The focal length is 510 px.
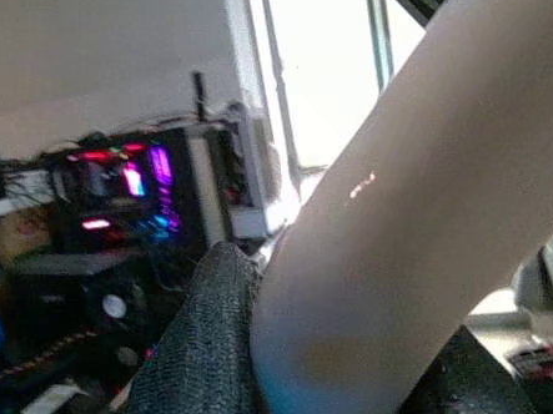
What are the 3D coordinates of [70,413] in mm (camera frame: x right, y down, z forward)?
(-324, 326, 771)

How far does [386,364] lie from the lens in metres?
0.061

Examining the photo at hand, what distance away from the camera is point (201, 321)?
62 millimetres

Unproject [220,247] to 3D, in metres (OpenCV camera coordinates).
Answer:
(-0.010, 0.007, 0.090)

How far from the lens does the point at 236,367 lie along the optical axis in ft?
0.194

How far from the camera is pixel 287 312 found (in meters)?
0.063

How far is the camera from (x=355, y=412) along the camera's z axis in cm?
6.2

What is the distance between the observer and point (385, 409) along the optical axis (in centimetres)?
6.3

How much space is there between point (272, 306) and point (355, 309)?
0.011m

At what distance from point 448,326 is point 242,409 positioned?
26 millimetres

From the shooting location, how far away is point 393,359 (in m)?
0.060

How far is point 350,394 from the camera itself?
62mm

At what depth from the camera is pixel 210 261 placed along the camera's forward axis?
0.277 feet

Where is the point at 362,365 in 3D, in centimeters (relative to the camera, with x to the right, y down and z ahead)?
(1.0, 1.9, 6.1)
